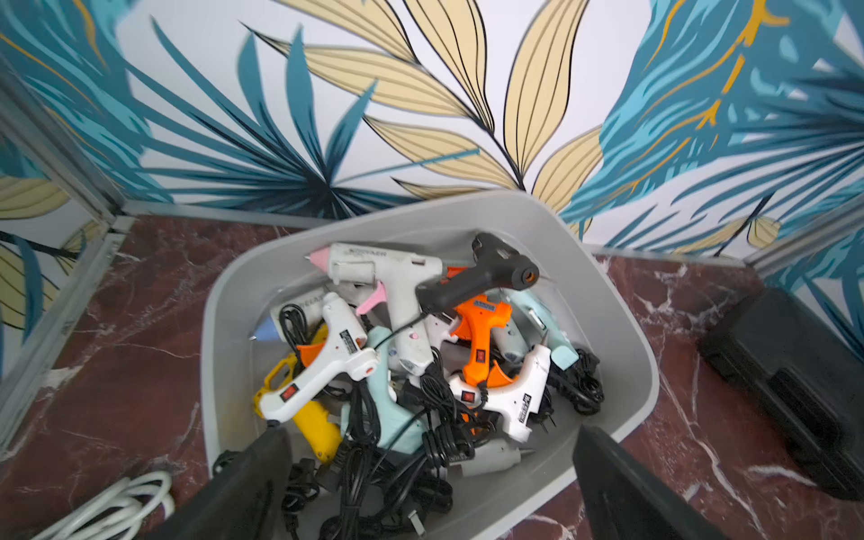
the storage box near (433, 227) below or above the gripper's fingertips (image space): Above.
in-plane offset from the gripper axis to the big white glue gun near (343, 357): 8.7 cm to the left / 12.1 cm down.
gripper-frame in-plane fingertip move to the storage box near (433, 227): 0.4 cm to the right / 6.1 cm down.
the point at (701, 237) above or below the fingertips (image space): Above.
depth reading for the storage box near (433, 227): 44.0 cm.
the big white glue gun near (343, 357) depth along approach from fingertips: 16.8 cm.
